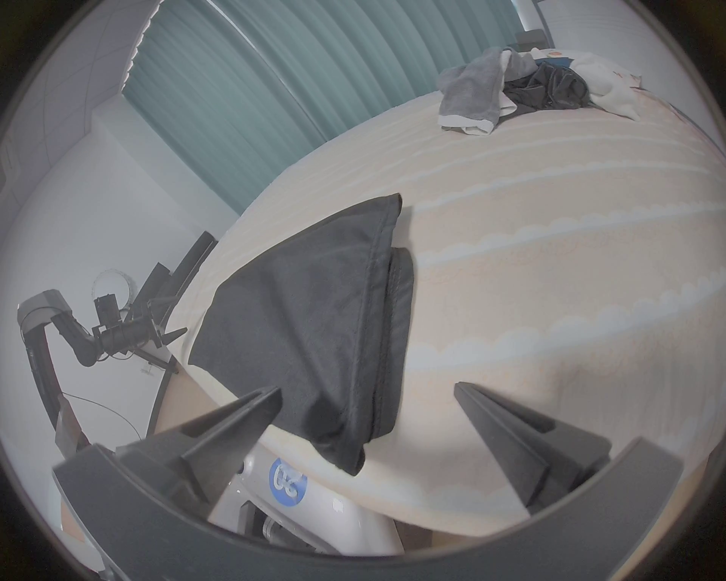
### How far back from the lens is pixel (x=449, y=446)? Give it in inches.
It's about 3.0 inches away.

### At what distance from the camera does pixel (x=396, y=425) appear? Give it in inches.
About 3.7 inches from the camera.

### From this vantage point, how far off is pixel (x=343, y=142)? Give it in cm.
Approximately 70.8 centimeters.

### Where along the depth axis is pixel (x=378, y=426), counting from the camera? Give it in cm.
It's 9.6 centimeters away.

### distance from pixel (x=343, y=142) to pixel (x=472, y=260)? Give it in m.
Looks like 0.853 meters.

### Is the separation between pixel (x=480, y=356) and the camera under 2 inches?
no

